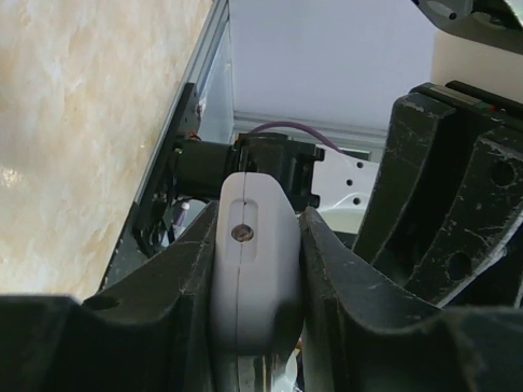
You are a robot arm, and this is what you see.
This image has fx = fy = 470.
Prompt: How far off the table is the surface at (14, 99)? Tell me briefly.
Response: It's 0.000m up.

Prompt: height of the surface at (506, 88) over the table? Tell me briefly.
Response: Its height is 0.208m.

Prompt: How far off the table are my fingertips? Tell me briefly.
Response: The tips are 0.133m up.

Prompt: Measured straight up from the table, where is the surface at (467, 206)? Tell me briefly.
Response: Its height is 0.198m.

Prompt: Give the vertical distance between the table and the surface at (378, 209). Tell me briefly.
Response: Its height is 0.174m.

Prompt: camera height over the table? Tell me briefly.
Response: It's 0.144m up.

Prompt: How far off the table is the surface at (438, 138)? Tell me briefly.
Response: It's 0.189m up.

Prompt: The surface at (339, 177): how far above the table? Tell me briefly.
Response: Its height is 0.180m.

